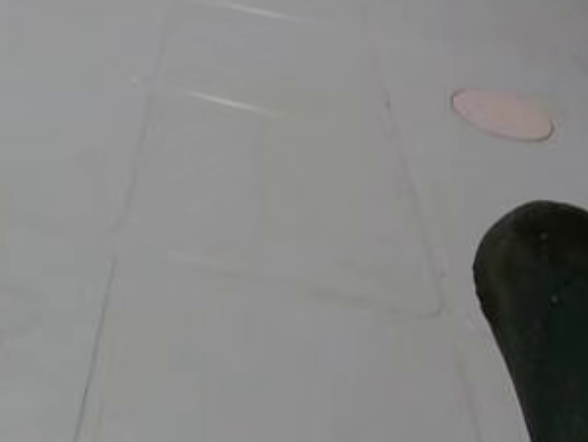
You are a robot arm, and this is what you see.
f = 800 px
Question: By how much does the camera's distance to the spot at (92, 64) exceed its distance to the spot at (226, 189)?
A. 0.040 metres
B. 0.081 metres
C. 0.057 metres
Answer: C

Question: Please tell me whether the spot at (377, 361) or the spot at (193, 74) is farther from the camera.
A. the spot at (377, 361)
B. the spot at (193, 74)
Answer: B

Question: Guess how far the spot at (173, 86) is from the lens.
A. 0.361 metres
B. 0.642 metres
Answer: A

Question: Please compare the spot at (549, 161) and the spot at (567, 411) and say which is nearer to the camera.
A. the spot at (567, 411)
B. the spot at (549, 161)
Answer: A

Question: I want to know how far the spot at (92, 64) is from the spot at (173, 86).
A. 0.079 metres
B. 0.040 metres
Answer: B

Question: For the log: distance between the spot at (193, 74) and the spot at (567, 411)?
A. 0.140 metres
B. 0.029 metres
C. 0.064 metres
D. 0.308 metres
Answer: D

